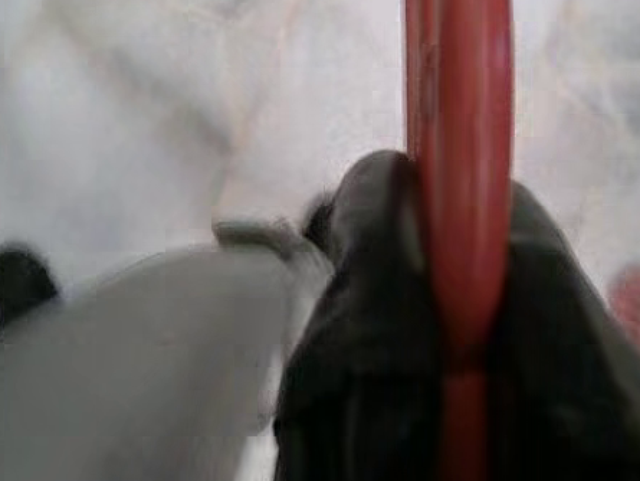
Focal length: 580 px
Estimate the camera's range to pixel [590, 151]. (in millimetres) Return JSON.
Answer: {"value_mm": 613}
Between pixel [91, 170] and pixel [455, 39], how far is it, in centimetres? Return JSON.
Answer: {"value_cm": 66.5}
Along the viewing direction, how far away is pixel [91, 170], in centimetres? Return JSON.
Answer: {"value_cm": 66.5}
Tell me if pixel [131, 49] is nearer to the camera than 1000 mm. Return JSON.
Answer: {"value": true}
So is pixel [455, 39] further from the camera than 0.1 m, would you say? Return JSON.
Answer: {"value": false}
